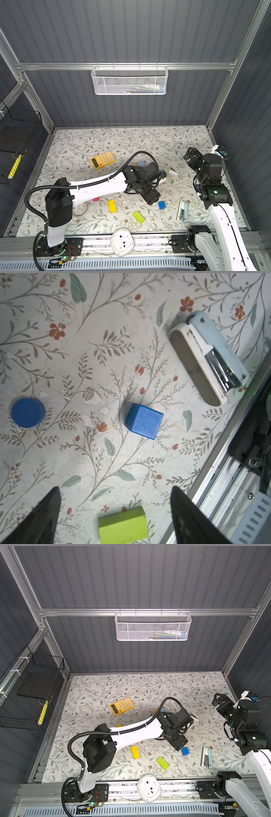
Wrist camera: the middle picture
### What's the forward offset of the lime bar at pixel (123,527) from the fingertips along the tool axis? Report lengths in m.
Around 0.045 m.

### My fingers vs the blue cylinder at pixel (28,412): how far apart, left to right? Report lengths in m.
0.090 m to the left.

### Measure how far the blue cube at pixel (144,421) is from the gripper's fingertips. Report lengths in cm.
Around 8.7 cm.

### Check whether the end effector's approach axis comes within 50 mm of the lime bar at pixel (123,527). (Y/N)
N.

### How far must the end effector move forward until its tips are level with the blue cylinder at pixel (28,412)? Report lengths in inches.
Around 3.2 in.

